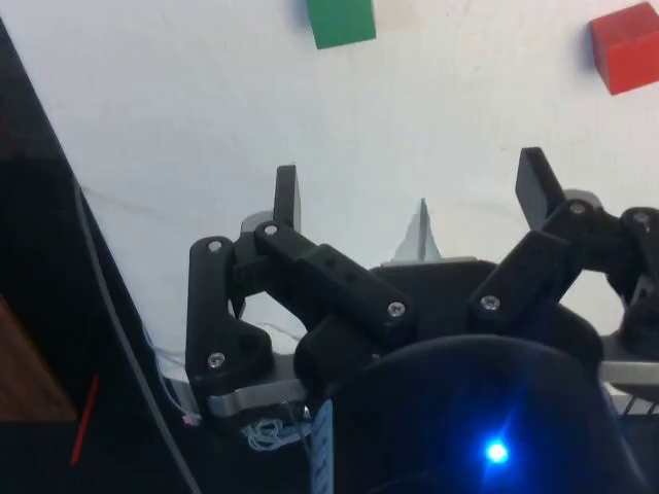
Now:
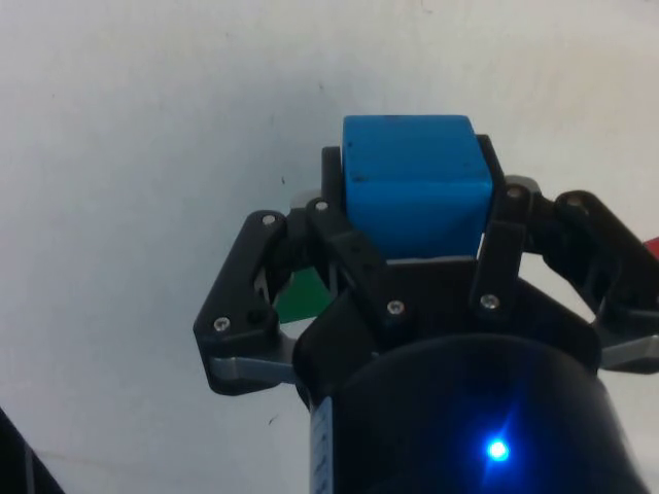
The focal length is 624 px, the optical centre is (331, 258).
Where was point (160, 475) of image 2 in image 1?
[187, 215]
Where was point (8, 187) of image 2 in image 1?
out of view
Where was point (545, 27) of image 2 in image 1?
out of view
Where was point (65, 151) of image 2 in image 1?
out of view
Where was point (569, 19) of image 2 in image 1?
out of view
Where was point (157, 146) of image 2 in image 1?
out of view
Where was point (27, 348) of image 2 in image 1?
[91, 73]
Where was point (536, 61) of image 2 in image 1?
out of view
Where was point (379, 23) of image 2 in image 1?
out of view
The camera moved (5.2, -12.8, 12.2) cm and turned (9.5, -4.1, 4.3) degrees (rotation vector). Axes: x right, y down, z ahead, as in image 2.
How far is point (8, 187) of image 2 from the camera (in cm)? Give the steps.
Match in image 1: out of view, so can't triangulate
Depth ≈ 41.3 cm
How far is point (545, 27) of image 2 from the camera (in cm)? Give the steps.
Match in image 1: out of view, so can't triangulate
Depth ≈ 34.7 cm
